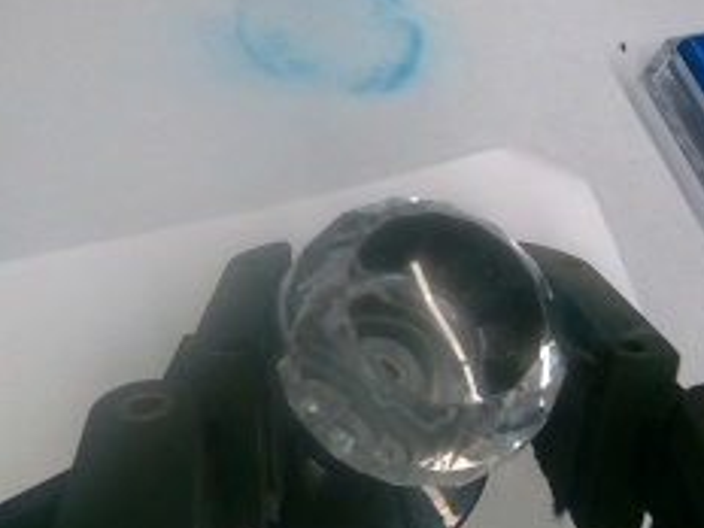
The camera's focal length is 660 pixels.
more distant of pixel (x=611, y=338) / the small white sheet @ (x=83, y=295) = small white sheet @ (x=83, y=295)
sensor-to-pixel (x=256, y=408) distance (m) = 0.077
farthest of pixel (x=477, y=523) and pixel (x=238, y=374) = pixel (x=477, y=523)
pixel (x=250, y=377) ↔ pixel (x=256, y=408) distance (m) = 0.004
